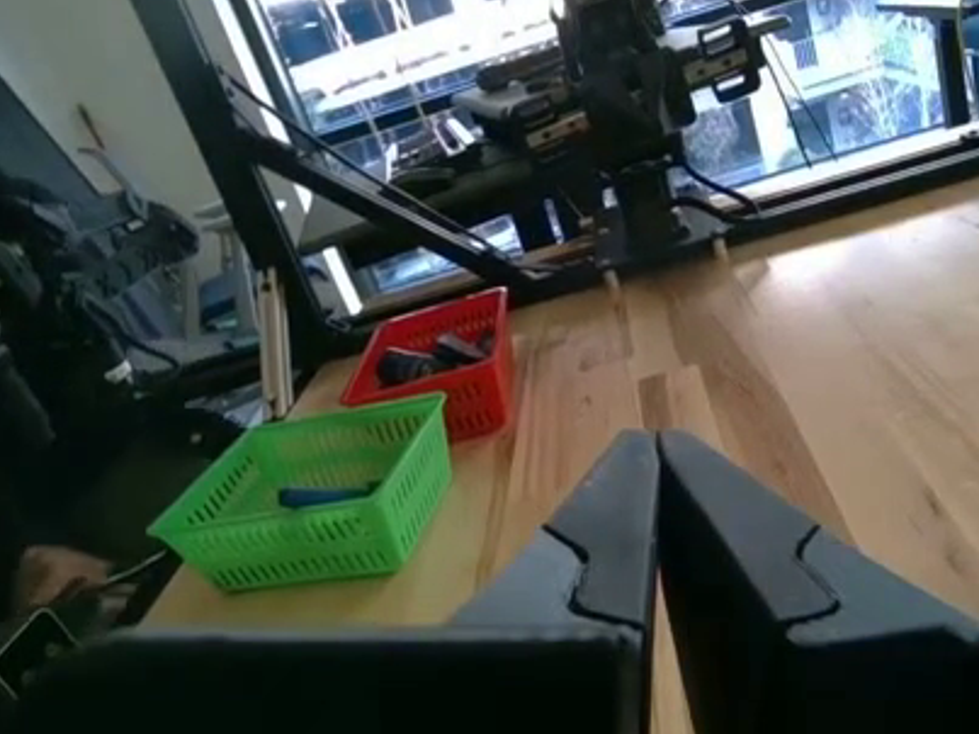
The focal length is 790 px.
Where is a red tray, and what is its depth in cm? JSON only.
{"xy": [472, 317], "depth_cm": 66.3}
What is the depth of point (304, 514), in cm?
41.1
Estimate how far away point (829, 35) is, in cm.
346.1
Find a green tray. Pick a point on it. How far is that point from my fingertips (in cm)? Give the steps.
Where the fingertips would meet: pixel (666, 452), depth ~ 10.9 cm
Green tray: pixel (258, 543), depth ~ 42.7 cm
Forward = object depth - fingertip depth = 42.7 - 10.9 = 31.8 cm
Right of the fingertips ~ -19.2 cm
Down from the fingertips ~ 10.4 cm
Straight-line distance = sqrt(forward**2 + right**2 + down**2) = sqrt(31.8**2 + (-19.2)**2 + 10.4**2) = 38.6 cm
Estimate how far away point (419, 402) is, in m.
0.497
